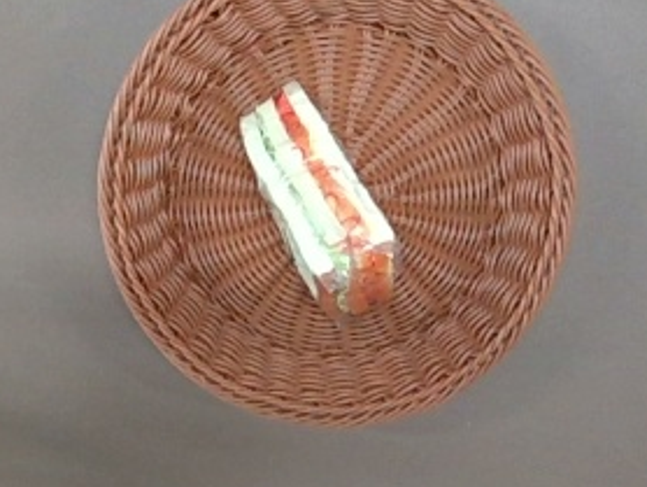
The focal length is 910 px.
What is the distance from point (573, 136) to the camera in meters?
0.612

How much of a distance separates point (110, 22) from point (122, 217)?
0.133m

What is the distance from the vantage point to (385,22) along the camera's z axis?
58.5 cm

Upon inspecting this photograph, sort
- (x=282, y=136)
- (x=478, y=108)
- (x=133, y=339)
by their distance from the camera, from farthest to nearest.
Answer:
(x=133, y=339) > (x=478, y=108) > (x=282, y=136)

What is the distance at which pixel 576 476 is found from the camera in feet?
2.130

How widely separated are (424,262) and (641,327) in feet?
0.524

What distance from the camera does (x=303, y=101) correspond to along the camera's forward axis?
22.50 inches

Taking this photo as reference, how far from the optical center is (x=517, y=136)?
1.917 feet

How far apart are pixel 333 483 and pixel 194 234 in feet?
0.687

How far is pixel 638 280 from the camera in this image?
0.627m

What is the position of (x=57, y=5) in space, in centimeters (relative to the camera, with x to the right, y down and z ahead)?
(-17.5, -15.4, 60.0)

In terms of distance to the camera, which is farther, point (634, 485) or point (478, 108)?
point (634, 485)

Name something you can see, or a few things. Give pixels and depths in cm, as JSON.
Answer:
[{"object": "basket", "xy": [336, 187], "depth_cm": 51.5}]

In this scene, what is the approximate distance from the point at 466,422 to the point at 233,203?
8.94 inches

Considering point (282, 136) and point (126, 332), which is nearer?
point (282, 136)

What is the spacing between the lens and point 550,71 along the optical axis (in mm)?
606

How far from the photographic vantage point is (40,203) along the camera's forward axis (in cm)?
62.0

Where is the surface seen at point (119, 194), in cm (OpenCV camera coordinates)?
(-12.8, -3.0, 56.5)
